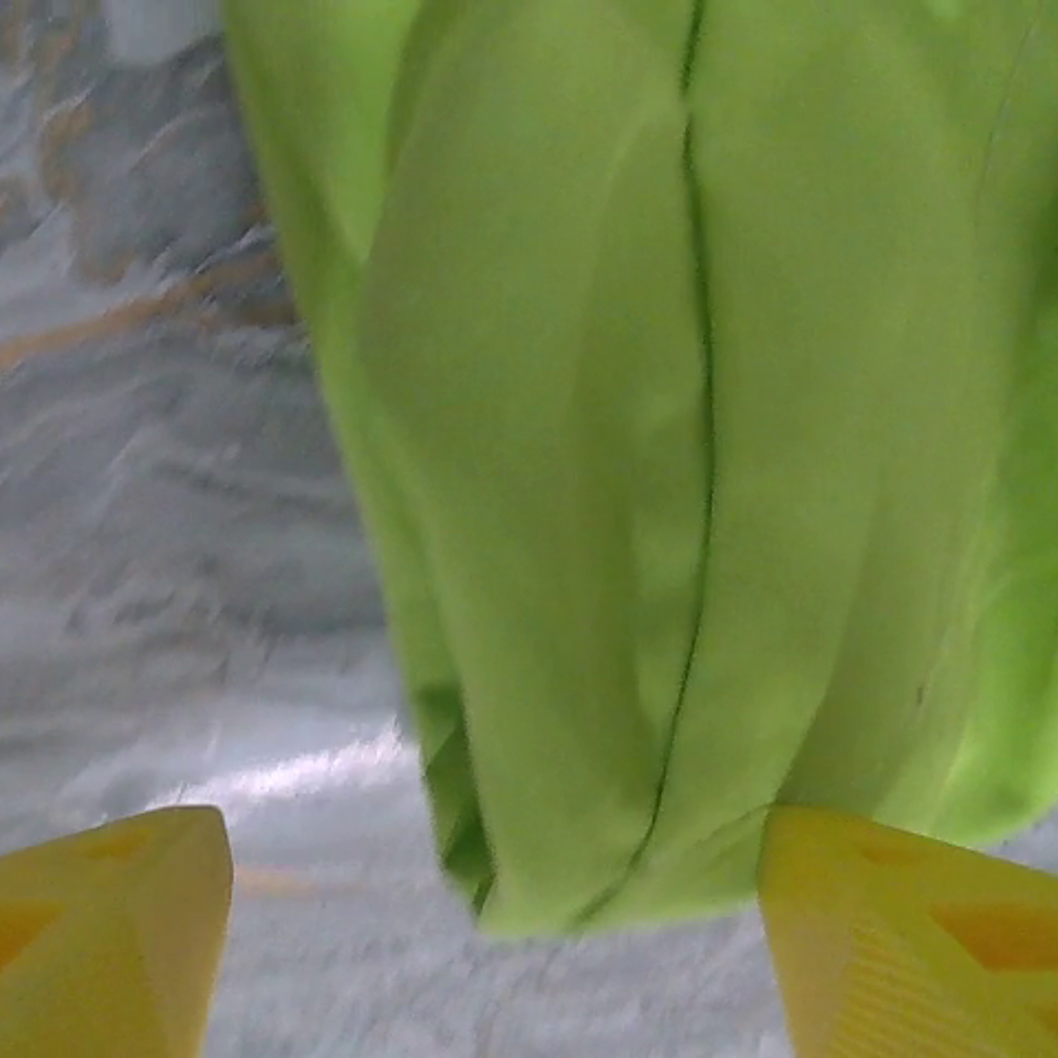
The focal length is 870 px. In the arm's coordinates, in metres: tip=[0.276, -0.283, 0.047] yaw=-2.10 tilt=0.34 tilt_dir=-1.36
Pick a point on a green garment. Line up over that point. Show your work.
Green garment: pixel (743, 325)
Spot straight below the gripper: (494, 855)
Gap right in the image ≈ 0.020 m
Gap up in the image ≈ 0.056 m
Image right, in the arm's axes = (cos(yaw), sin(yaw)) = (cos(-2.10), sin(-2.10)) = (-0.505, -0.863)
Image up, in the arm's axes = (-sin(yaw), cos(yaw)) = (0.863, -0.505)
Move = gap right × image right + gap up × image up = 0.020 × (-0.505, -0.863) + 0.056 × (0.863, -0.505) = (0.038, -0.046) m
Target = tip + move = (0.276, -0.283) + (0.038, -0.046) = (0.314, -0.329) m
Distance to move = √(0.038² + (-0.046)²) = 0.060 m
Lined up to begin with (within 0.02 m)? 0.060 ≥ 0.02, so no
